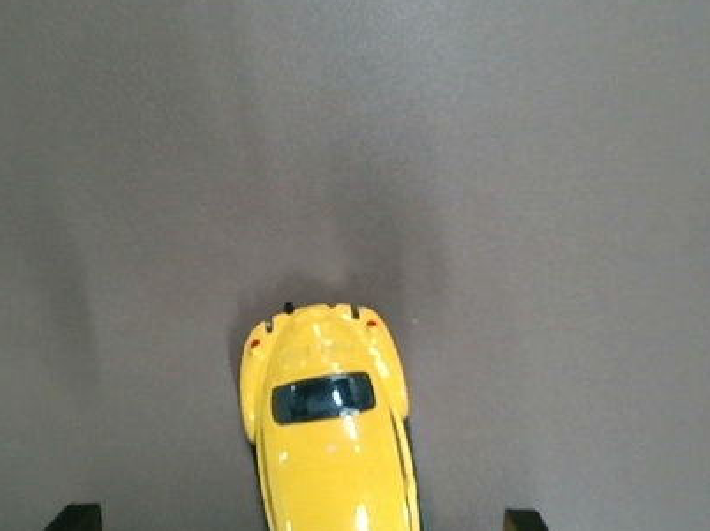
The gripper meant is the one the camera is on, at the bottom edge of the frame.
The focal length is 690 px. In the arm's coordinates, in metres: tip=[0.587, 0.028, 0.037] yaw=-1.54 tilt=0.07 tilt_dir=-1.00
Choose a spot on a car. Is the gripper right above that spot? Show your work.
Car: pixel (324, 396)
Going straight down, the gripper lands at: (308, 512)
Offset right in the image ≈ 0.005 m
Offset up in the image ≈ 0.029 m
Image right, in the arm's axes = (cos(yaw), sin(yaw)) = (cos(-1.54), sin(-1.54)) = (0.031, -1.000)
Image up, in the arm's axes = (-sin(yaw), cos(yaw)) = (1.000, 0.031)
Move = offset right × image right + offset up × image up = 0.005 × (0.031, -1.000) + 0.029 × (1.000, 0.031) = (0.029, -0.004) m
Goal = tip + move = (0.587, 0.028) + (0.029, -0.004) = (0.616, 0.024) m
Length of the move = √(0.029² + (-0.004)²) = 0.029 m
Lined up (within 0.02 m)? 0.029 ≥ 0.02, so no
